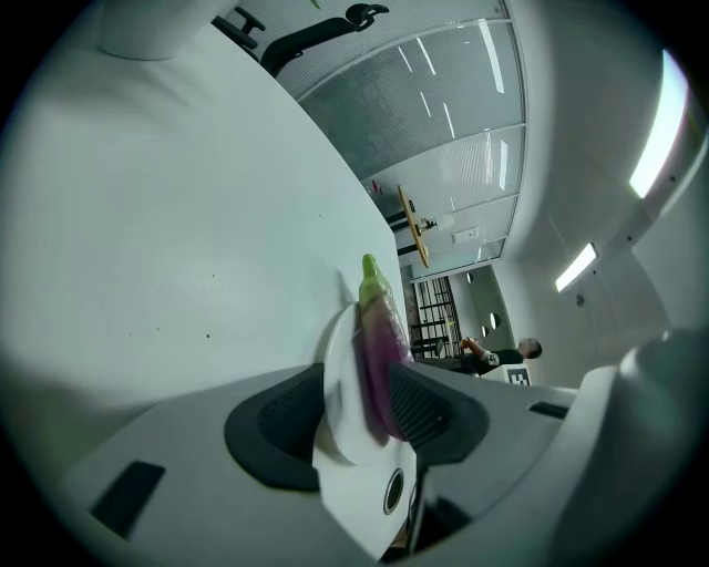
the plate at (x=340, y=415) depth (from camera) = 4.0 inches
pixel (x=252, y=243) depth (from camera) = 3.4 inches
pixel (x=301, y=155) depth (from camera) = 5.8 inches
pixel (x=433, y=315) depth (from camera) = 155.8 inches
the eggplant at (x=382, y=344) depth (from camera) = 5.0 inches
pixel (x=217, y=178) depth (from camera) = 2.8 inches
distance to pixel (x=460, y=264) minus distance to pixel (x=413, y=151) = 83.9 inches
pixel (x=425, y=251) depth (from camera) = 71.8 inches
